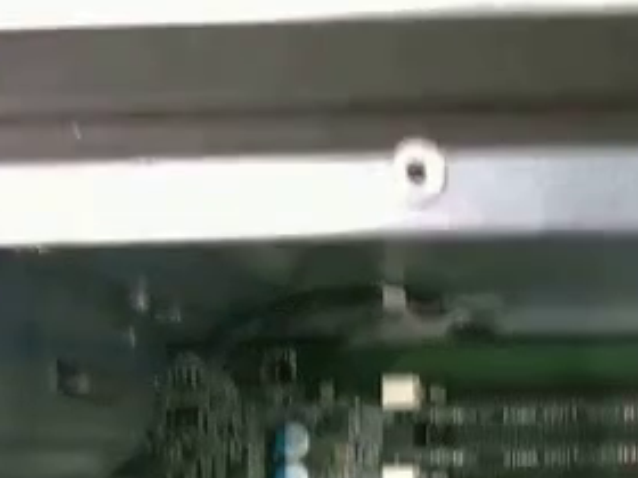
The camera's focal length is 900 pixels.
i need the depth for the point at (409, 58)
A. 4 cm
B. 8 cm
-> B.
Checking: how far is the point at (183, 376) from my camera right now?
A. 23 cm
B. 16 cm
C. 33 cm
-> A.
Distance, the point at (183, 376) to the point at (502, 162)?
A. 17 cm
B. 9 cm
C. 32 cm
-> A.
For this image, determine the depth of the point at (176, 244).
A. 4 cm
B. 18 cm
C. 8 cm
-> C.
